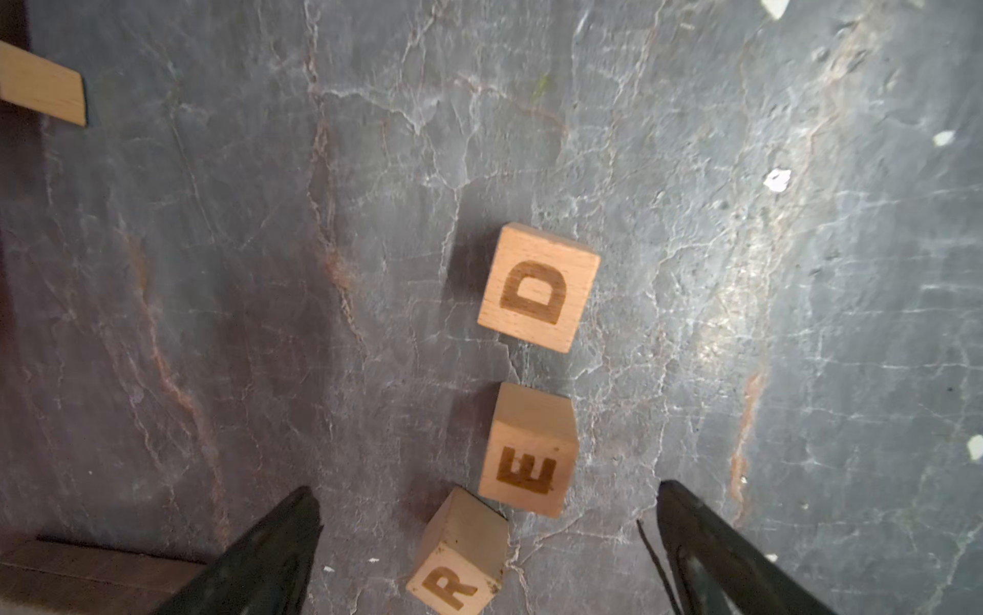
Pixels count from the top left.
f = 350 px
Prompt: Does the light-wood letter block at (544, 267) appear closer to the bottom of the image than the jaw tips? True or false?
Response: false

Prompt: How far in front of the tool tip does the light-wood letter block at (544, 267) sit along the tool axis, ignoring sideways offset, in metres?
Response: 0.03

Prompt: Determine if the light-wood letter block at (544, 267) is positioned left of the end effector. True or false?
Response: false

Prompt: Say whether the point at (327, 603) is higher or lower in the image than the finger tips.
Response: lower

